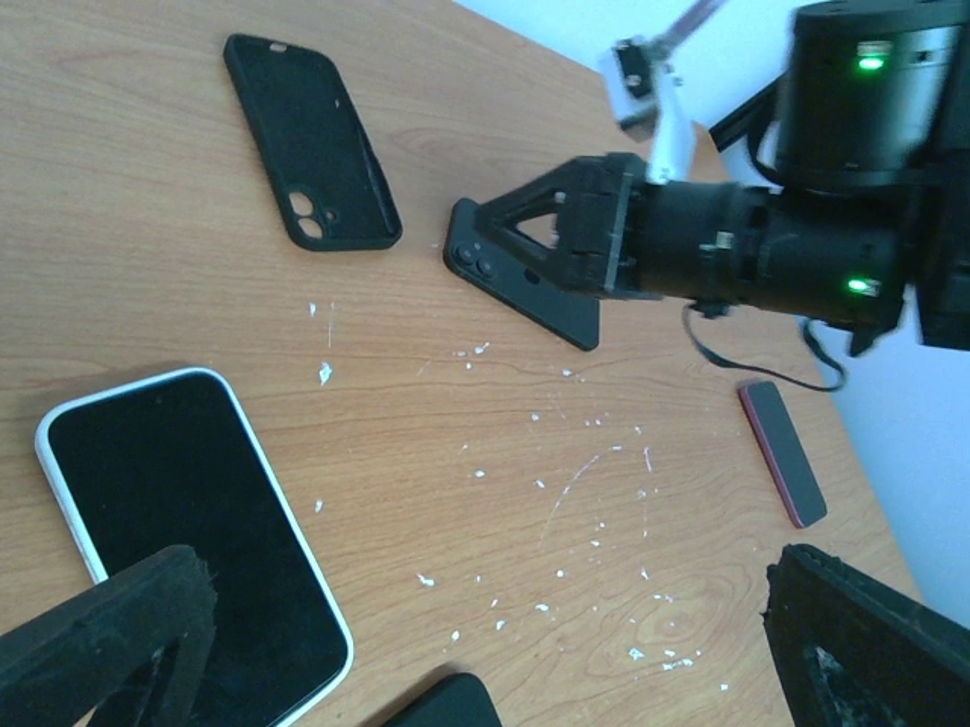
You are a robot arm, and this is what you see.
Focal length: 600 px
[request] What lateral offset separates the white phone case at (41,443) from the gripper's fingertips, in inches? Number only. Use signs: + is right.
[reply] -6.5
[request] need to line up on the black case at (300,114), how much each way
Use inches. Number only. Positive means right and up.
[reply] (-4.6, 2.4)
[request] What is the depth value of the black case at (300,114), in inches? Number only.
[reply] 14.6
